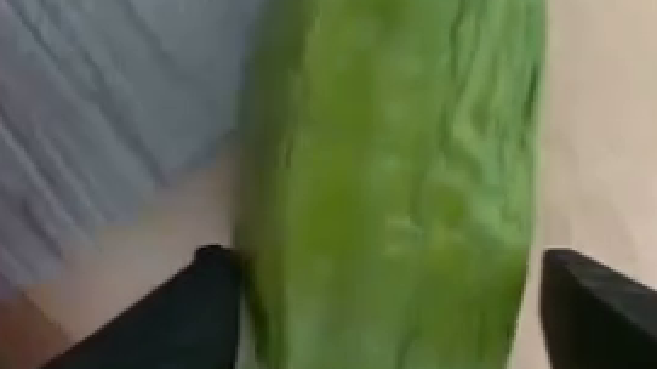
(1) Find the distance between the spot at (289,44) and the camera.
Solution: about 10.0 centimetres
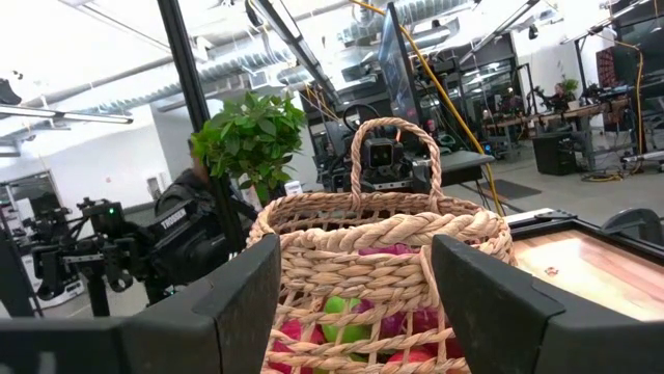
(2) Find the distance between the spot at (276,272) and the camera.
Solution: about 9.6 centimetres
